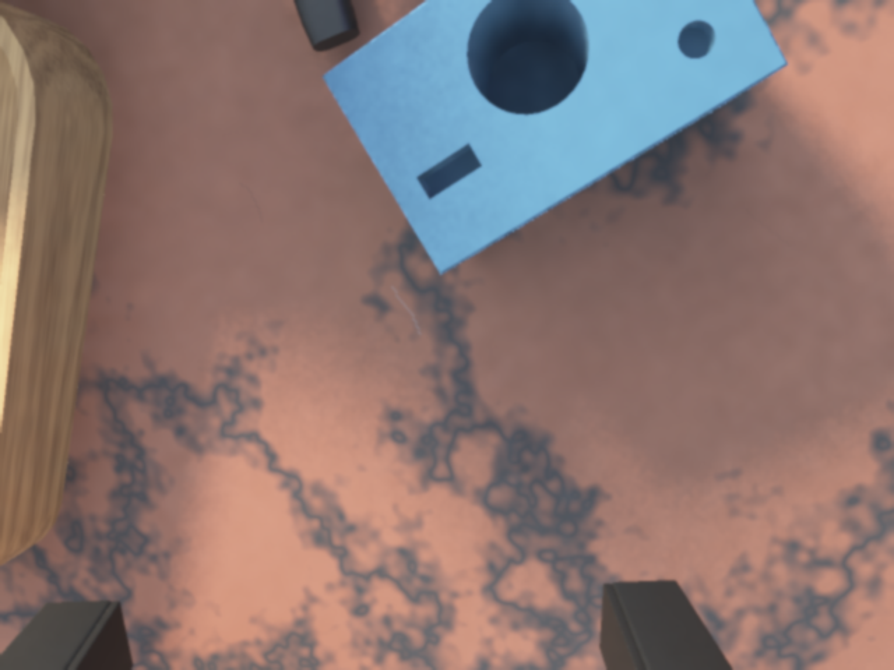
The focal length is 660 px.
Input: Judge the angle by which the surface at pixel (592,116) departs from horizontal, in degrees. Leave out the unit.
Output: 0
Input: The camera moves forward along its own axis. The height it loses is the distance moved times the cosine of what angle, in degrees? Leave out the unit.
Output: 14
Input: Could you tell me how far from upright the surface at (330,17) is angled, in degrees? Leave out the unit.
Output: 86
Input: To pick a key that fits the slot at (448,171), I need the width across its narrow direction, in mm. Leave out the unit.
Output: 5
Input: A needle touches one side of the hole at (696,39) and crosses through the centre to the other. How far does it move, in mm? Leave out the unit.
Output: 7
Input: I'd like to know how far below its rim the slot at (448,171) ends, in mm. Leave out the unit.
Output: 8
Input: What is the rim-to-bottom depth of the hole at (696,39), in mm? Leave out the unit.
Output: 5
